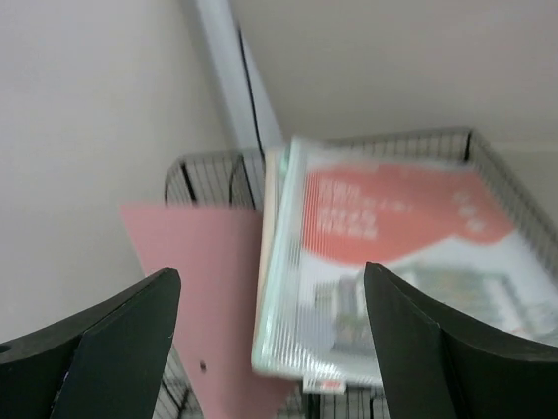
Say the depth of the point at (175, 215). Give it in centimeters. 36.6 centimeters.
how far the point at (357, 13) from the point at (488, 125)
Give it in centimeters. 22.7 centimeters.
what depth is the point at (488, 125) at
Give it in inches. 19.4 inches.
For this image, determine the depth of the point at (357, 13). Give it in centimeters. 53.0 centimeters.
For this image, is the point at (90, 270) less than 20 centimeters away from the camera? No.
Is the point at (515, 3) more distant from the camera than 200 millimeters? Yes.
